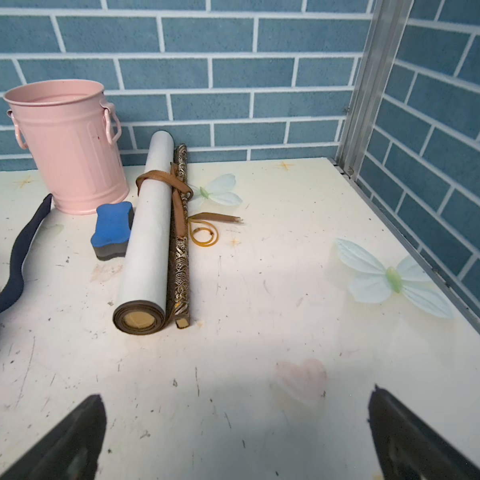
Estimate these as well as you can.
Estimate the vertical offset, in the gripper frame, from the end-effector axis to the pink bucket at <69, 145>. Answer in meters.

0.053 up

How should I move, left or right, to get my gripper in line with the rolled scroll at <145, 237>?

left

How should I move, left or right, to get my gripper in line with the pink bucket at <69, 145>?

left

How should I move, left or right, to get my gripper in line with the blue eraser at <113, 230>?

left

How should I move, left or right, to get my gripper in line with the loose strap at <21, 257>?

left

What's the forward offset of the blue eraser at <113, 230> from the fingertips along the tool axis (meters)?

0.190

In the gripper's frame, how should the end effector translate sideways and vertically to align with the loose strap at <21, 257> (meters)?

0.203 left, 0.036 down

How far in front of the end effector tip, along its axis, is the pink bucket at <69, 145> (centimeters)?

23.4

